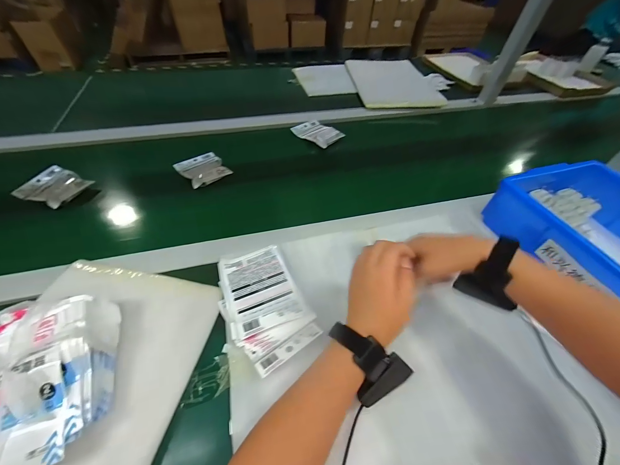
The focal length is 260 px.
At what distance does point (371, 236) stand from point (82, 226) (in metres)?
0.673

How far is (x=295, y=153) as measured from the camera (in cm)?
107.1

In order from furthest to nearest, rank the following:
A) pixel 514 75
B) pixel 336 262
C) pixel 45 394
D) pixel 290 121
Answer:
1. pixel 514 75
2. pixel 290 121
3. pixel 336 262
4. pixel 45 394

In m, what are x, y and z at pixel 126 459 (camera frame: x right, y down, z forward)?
(-0.202, 0.249, 0.288)

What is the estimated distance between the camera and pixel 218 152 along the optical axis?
3.208ft

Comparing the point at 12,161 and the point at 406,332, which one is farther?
the point at 12,161

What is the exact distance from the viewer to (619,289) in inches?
13.63

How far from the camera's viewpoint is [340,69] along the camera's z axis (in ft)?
3.380

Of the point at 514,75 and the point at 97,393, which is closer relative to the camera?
the point at 97,393

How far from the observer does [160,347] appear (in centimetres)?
36.9

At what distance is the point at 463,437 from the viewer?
310 millimetres

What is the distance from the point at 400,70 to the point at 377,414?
153.6 centimetres

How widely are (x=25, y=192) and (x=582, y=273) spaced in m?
1.033

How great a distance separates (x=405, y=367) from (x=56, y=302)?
1.469 ft

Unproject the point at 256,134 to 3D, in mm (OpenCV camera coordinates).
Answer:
(-207, -377, 1009)

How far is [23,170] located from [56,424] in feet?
1.849

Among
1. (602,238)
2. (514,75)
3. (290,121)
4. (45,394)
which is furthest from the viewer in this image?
(514,75)

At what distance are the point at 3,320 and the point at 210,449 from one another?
306 mm

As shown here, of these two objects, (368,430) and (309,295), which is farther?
(309,295)

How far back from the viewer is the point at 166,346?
0.373 metres

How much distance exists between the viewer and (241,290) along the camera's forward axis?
39.9 centimetres

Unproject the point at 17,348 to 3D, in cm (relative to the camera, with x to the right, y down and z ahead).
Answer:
(-32.9, 13.1, 29.5)

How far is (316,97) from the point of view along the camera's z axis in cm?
90.3
